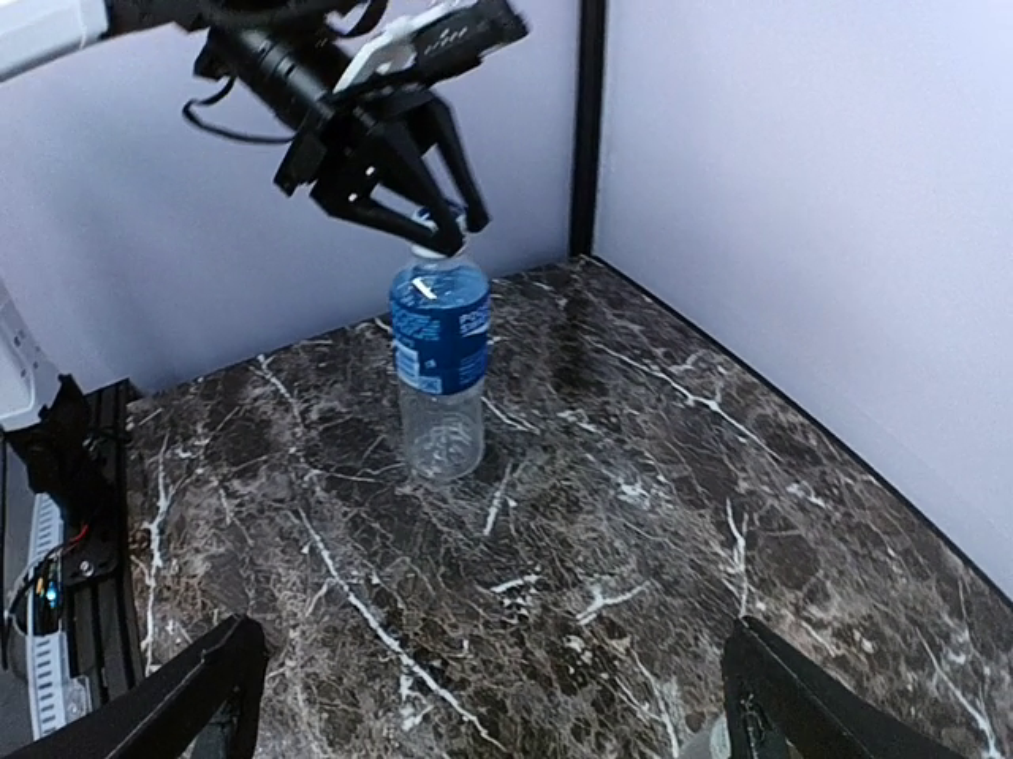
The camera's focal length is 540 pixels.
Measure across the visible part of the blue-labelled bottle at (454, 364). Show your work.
True size ≈ 5.8 cm
Edge pixels: (396, 364), (486, 364)
Size in the image = 486 - 396 = 90 px
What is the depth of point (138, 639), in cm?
35.7
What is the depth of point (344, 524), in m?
0.461
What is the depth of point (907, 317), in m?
0.427
